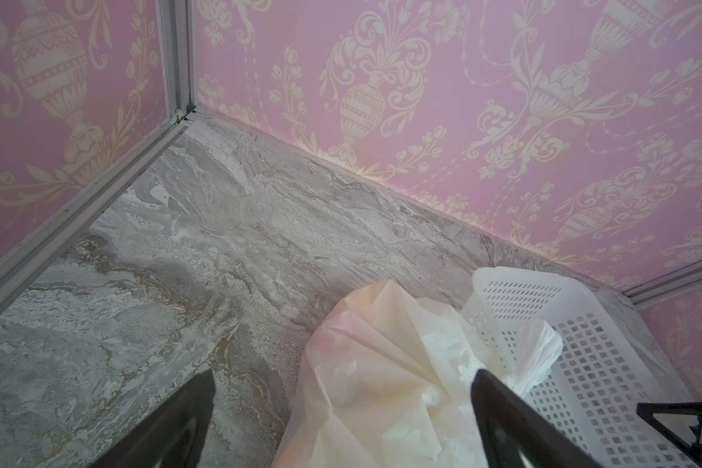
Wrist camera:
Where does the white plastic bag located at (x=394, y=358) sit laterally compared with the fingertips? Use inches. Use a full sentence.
The arm's lateral step to align the jaws with the white plastic bag located at (x=394, y=358) is 1.9 inches to the right.

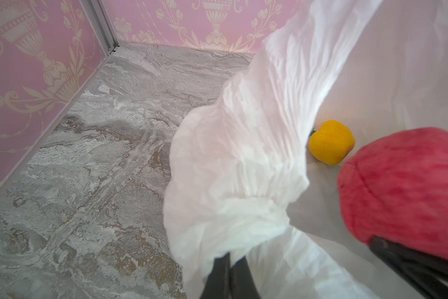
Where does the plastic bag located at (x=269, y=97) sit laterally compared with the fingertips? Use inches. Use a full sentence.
The arm's lateral step to align the jaws with the plastic bag located at (x=269, y=97) is 0.8 inches to the right.

